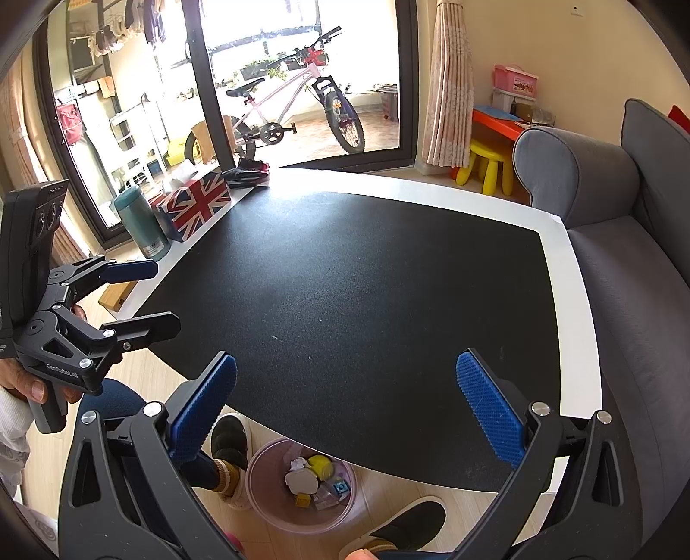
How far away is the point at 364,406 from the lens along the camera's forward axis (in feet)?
0.820

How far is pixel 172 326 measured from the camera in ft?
0.450

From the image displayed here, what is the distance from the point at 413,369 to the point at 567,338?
0.753 feet

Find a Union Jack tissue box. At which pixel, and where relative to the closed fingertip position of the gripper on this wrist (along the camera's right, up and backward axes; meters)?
(193, 204), offset (-0.314, 0.193, -0.343)

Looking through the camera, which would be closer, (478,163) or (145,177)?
(478,163)

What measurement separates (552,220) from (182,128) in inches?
128.13

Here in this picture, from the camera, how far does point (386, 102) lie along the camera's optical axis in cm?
210.0

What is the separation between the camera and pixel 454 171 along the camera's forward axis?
4.552 ft

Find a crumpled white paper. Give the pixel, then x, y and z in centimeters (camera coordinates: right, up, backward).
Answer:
[297,465], at (-11.4, -44.9, -52.4)

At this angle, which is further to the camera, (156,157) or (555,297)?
(156,157)

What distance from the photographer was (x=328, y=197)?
0.525 meters

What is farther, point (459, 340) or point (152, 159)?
point (152, 159)

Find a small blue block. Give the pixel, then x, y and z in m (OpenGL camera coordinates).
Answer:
(340, 486), at (-0.009, -0.501, -0.502)

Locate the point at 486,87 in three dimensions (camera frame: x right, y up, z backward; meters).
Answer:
(0.800, 1.084, -1.041)

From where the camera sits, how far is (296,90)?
1.326 m

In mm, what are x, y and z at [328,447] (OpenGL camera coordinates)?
(-15, -164, -223)

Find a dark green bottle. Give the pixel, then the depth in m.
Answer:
(142, 224), 0.391 m

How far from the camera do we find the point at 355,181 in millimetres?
563

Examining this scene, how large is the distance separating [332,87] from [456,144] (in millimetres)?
859

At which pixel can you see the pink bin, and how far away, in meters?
(262, 486), 0.407 meters

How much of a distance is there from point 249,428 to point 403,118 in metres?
1.633

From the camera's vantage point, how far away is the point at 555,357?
0.249m
